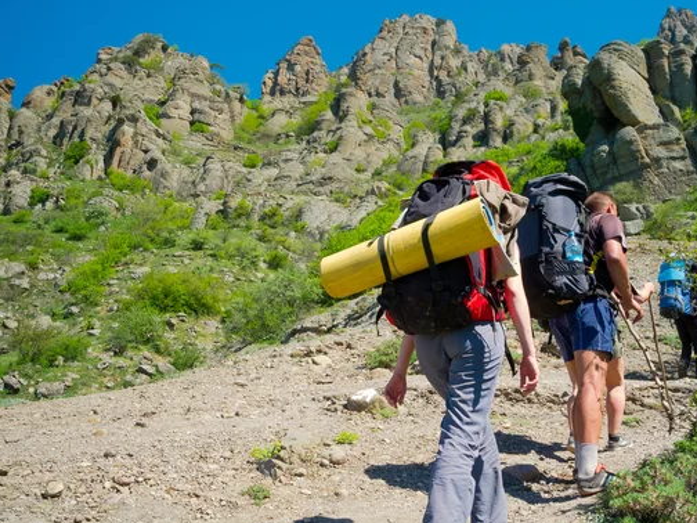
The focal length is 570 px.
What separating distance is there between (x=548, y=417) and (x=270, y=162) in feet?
178

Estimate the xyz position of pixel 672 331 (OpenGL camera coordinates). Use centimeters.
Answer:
(553, -120, -993)

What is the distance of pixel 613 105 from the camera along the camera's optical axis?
95.3 feet

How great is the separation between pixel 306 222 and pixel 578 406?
36.5 m

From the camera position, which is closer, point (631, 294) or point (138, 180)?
point (631, 294)

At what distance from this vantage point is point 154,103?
70180mm

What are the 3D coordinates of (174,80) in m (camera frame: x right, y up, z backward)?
(-22.61, 23.47, -73.72)

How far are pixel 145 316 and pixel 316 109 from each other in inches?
2445

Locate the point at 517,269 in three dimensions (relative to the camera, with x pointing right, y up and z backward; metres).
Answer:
(0.84, -0.04, -2.88)

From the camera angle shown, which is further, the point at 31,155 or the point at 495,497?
the point at 31,155

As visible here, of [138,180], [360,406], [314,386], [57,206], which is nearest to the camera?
[360,406]

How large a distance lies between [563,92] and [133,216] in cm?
2908

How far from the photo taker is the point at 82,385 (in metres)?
14.9

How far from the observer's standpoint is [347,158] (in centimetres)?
5669

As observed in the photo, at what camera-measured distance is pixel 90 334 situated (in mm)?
19934

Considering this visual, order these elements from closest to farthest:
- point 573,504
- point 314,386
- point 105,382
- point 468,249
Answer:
1. point 468,249
2. point 573,504
3. point 314,386
4. point 105,382

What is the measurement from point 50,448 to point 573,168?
97.4ft

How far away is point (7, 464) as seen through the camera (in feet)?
15.0

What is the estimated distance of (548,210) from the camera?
12.6 feet

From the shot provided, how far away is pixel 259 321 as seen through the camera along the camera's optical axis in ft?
56.2

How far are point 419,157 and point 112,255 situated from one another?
1323 inches

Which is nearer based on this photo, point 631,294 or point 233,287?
point 631,294

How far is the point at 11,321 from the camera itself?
22018 millimetres
